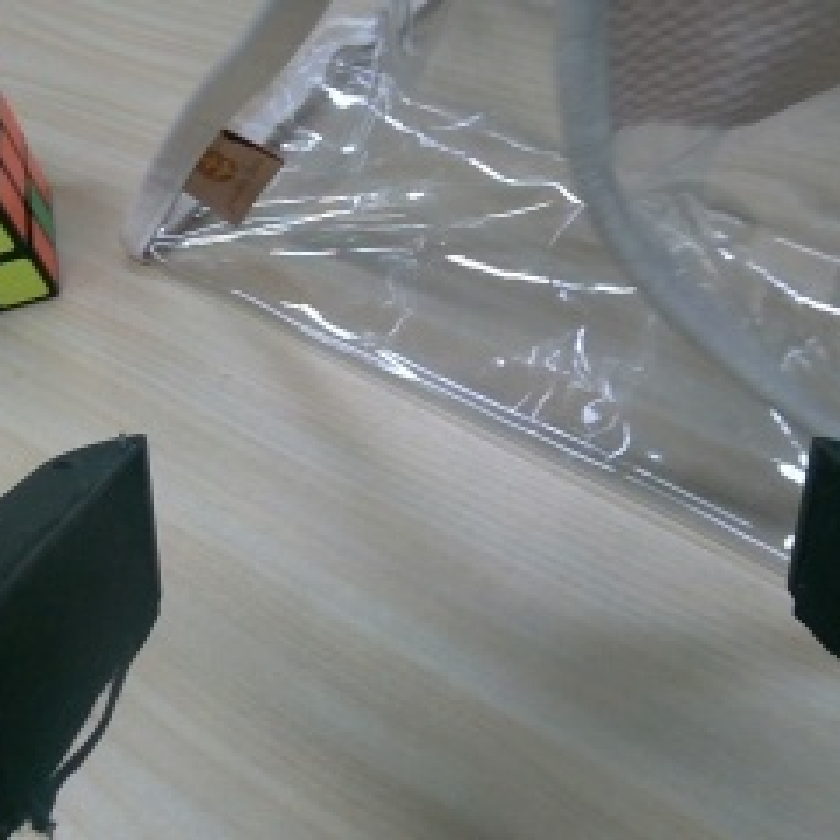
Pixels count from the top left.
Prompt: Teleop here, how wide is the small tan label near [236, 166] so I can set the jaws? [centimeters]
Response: Around 1.7 centimeters.

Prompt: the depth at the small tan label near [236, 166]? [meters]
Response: Around 0.204 meters.

